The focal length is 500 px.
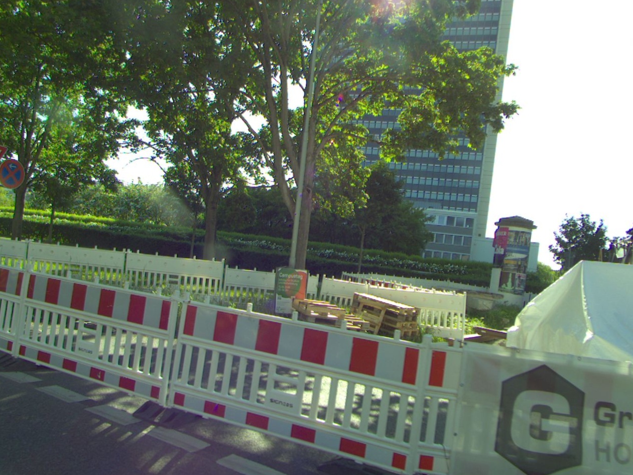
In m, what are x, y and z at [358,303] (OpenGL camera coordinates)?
(0.88, -1.35, -10.66)

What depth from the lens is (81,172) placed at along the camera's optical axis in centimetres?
2655

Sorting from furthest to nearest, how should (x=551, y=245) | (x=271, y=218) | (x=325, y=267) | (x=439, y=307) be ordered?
1. (x=271, y=218)
2. (x=551, y=245)
3. (x=325, y=267)
4. (x=439, y=307)

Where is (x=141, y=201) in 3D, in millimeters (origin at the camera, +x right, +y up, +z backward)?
(-19199, 3799, -52942)

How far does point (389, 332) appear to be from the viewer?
10.2m

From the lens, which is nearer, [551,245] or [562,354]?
[562,354]

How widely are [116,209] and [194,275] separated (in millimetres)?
46996

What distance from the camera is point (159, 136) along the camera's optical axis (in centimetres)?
1782

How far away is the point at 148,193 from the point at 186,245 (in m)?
25.0

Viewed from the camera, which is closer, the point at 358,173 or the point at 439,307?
the point at 439,307

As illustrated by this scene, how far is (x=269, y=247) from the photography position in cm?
3805

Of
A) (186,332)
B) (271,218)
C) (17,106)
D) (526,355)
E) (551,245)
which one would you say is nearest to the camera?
(186,332)

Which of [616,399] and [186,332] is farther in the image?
[186,332]

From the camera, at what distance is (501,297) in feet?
61.7

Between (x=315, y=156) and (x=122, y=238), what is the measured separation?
24.8 metres

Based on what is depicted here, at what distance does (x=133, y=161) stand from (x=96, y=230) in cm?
1557

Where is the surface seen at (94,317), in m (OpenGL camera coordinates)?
(-2.19, -0.75, -4.68)

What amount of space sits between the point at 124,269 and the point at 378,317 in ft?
18.1

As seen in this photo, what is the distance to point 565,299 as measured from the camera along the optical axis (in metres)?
12.0

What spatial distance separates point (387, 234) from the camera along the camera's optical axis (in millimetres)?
45410

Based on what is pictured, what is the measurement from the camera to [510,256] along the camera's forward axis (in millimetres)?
21424

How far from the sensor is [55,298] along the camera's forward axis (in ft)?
16.0

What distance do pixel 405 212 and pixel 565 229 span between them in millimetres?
13288
